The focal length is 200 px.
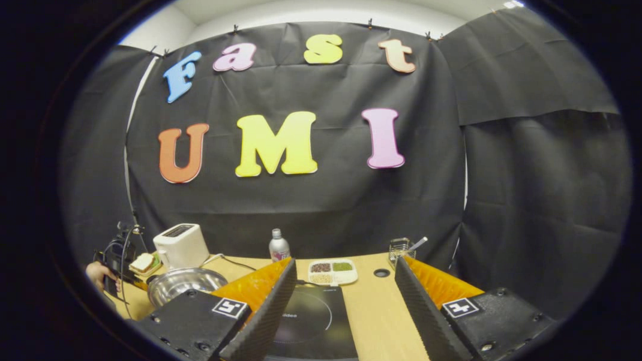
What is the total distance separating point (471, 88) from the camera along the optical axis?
62.9cm

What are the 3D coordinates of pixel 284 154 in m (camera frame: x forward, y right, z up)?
(0.829, -0.161, 0.130)

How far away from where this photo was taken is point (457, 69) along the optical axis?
2.272 feet

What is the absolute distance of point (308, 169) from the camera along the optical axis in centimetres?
82.1

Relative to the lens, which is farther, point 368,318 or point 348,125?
point 348,125

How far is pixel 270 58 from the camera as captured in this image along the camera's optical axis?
2.658 feet

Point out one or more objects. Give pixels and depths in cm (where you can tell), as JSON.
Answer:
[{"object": "divided snack tray", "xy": [331, 271], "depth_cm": 57.3}, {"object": "pot", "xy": [190, 280]}, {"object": "wire holder", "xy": [399, 247]}, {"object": "cooktop", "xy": [312, 331]}]

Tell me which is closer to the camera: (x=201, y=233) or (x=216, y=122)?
(x=201, y=233)

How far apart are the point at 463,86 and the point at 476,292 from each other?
110.8cm

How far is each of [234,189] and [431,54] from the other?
1380 mm

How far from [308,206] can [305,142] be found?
31.4cm

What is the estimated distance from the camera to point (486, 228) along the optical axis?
1.951 ft

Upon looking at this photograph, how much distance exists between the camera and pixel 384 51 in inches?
31.73

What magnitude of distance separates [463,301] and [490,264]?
900 mm

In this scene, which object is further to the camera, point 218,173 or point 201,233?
point 218,173

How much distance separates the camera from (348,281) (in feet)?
1.65

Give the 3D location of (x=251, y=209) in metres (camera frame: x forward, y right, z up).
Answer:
(0.808, -0.311, -0.143)

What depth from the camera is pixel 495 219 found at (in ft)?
1.82
